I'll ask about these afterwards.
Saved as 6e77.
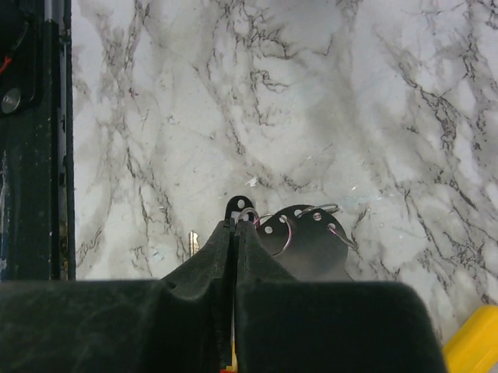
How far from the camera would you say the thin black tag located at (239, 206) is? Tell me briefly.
8.8 inches, roughly.
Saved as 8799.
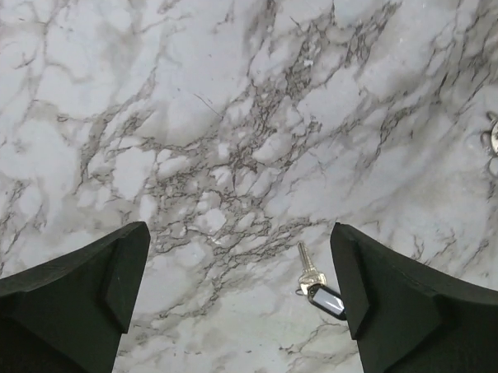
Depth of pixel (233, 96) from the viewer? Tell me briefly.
Somewhere near 12.1 inches.
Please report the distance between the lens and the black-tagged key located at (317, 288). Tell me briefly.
Estimated at 12.2 inches.
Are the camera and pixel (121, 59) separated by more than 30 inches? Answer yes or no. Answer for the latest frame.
no
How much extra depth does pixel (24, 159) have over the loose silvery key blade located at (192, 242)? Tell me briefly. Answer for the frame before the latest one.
My estimate is 3.5 inches.
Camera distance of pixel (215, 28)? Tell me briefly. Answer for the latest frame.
It's 12.1 inches away.
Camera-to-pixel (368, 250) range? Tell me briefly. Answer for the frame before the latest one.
Somewhere near 7.4 inches.
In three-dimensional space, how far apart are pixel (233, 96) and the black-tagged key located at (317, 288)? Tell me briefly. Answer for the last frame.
7.9 inches or so.
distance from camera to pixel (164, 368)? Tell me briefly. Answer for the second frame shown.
I'd say 13.6 inches.
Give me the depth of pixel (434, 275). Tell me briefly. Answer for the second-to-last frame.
Approximately 6.8 inches.
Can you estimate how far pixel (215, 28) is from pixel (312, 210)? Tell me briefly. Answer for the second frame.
About 7.7 inches apart.
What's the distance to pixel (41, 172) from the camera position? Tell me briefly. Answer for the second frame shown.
Pixel (41, 172) sits about 13.7 inches away.
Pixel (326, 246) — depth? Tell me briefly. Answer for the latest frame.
12.0 inches.
